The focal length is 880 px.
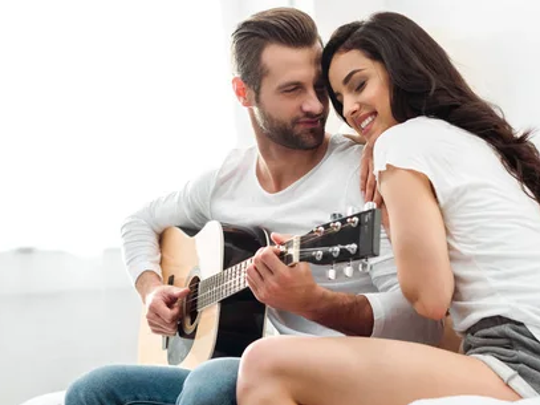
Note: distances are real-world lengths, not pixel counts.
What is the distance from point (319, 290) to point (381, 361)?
0.27 metres

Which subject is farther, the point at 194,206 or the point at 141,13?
the point at 141,13

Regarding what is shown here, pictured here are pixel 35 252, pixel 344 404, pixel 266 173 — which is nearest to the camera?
pixel 344 404

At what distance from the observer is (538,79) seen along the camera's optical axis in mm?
2560

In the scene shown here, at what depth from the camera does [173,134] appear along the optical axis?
2.88m

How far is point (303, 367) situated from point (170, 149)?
1.86 m

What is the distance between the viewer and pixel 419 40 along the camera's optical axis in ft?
4.55

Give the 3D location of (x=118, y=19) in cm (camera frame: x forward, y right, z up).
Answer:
(282, -49, 59)

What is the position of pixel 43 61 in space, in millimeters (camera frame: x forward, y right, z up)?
(2677, -692, 429)

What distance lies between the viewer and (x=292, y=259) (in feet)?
4.44

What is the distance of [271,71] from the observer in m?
1.70

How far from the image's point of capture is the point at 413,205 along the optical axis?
3.82 feet

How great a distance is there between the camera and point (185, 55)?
9.66 ft

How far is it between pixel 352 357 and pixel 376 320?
31 cm

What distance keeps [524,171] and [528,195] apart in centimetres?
5

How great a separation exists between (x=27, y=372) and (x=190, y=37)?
1.21 metres

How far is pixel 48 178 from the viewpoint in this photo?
8.70 feet

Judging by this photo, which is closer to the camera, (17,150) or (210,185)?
(210,185)

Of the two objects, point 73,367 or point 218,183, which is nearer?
point 218,183

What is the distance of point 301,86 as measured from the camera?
167cm

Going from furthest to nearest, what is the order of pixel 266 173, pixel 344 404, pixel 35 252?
pixel 35 252, pixel 266 173, pixel 344 404

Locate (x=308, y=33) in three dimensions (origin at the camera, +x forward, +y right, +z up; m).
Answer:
(1.69, 0.07, 0.32)

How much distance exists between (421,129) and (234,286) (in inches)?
20.6
